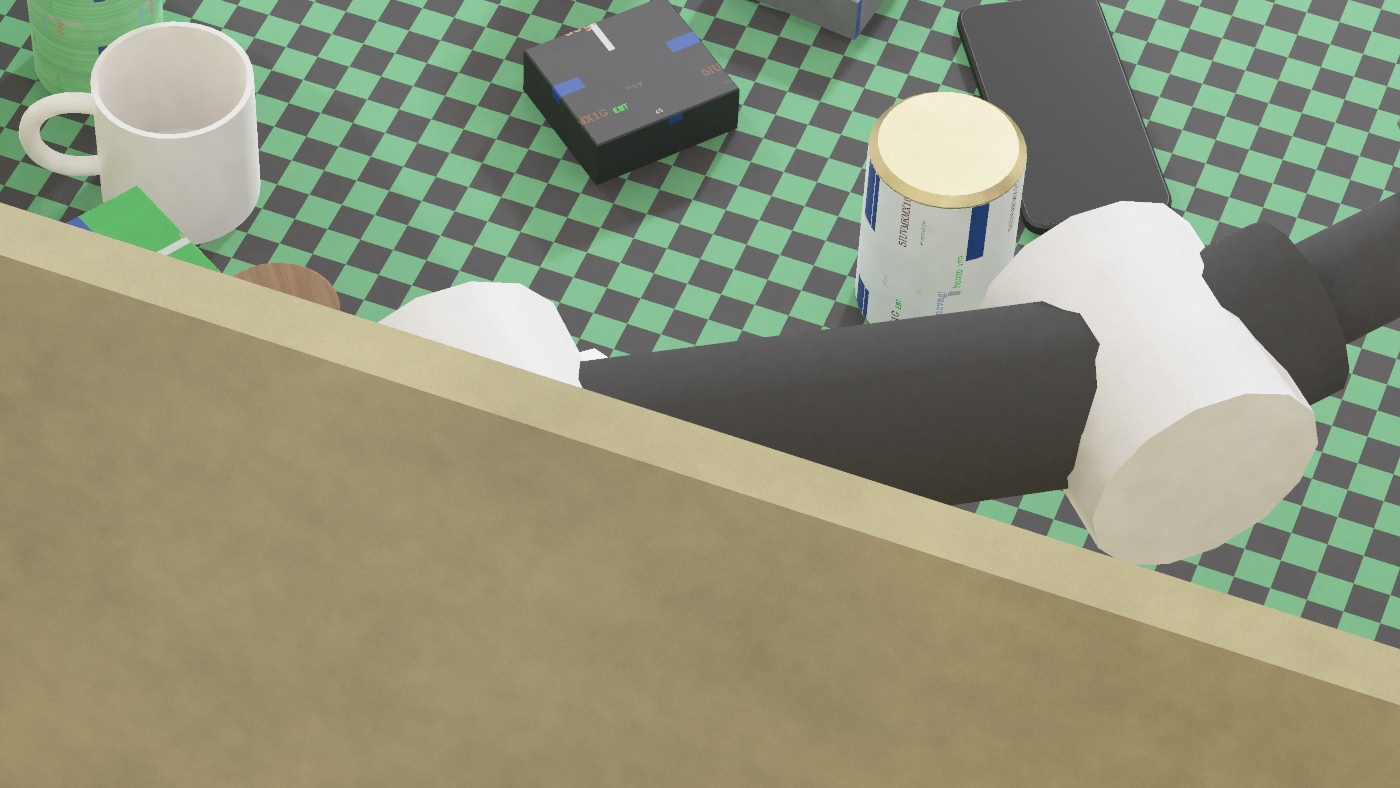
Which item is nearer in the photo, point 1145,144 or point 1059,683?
point 1059,683

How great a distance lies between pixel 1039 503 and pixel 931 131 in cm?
18.1

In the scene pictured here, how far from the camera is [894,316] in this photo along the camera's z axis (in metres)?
2.09

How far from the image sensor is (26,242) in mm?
1389

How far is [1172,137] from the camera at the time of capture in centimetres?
220.0

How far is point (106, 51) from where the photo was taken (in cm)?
210.7

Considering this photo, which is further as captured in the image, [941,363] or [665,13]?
[665,13]

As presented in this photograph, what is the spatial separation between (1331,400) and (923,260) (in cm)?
21.2

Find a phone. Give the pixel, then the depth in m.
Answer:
(1063, 106), 2.200 m

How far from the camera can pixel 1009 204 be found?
6.691 ft

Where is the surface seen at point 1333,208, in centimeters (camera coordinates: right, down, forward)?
(31.4, -9.2, 217.3)

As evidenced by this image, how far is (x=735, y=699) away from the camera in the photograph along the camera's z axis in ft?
4.64

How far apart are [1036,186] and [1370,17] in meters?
0.22

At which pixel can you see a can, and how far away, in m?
(937, 206), 2.021 m

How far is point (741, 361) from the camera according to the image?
1.63 metres

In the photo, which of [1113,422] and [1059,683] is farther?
[1113,422]

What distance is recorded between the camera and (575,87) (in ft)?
7.11

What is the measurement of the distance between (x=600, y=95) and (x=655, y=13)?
0.06 metres

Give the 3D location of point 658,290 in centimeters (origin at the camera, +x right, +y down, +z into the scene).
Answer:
(-2.0, -5.0, 212.3)
